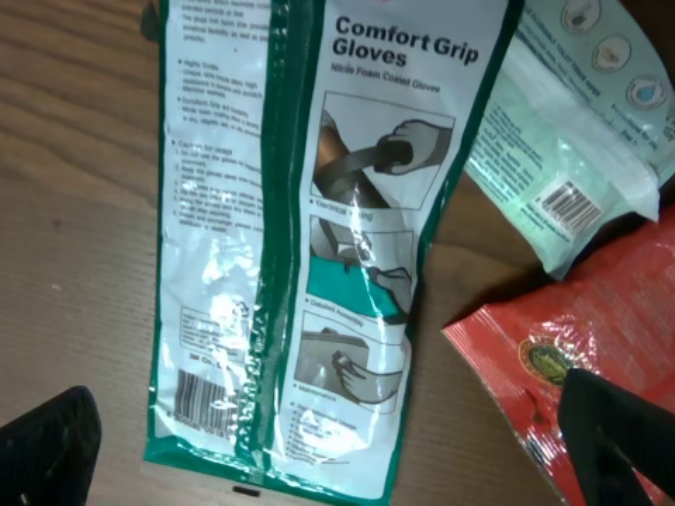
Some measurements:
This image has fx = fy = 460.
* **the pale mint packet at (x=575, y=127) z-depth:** 174 mm
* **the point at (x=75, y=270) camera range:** 229 mm
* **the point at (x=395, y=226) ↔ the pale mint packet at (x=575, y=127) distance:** 77 mm
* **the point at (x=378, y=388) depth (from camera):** 206 mm
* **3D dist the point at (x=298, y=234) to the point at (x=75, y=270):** 126 mm
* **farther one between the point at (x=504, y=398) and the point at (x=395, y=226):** the point at (x=504, y=398)
